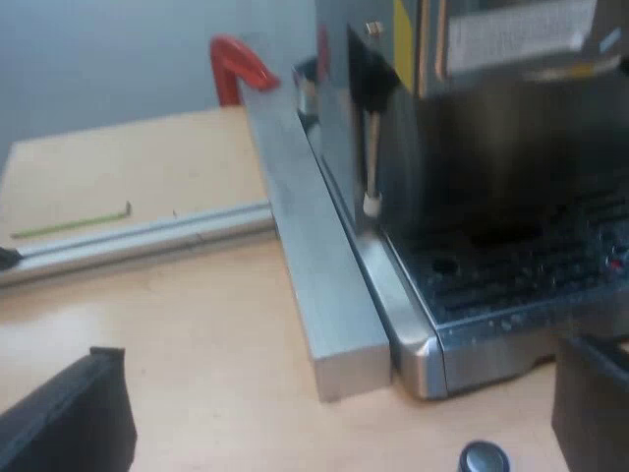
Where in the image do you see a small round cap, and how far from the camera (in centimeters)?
(484, 457), 30.2 centimeters

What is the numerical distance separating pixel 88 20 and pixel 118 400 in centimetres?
73.5

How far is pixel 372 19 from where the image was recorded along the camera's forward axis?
0.32 meters

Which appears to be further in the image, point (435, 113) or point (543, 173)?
point (543, 173)

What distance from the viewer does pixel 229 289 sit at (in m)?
0.50

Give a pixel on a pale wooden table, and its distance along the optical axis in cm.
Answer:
(197, 324), 47.8 cm

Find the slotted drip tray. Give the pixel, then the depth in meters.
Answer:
[531,274], 0.414 meters

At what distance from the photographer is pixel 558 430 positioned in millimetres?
118

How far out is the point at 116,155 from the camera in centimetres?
67.8

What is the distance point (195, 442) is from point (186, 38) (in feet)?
1.83

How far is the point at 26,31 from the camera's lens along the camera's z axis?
0.73 metres

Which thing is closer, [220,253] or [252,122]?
[220,253]

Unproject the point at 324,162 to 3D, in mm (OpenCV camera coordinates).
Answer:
(2, -81, 546)

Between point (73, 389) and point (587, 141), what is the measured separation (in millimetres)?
461

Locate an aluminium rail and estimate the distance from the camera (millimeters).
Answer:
[314, 285], 429 millimeters

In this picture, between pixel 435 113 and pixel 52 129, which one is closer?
pixel 435 113

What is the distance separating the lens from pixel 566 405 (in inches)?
4.47

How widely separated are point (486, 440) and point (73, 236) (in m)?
0.41

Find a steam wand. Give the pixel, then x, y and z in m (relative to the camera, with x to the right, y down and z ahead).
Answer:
(373,157), at (0.036, -0.065, 0.414)

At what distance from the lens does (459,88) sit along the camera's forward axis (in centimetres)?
27.6

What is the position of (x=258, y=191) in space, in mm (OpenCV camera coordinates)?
(-65, -61, 607)

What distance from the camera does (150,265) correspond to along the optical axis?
1.744 ft
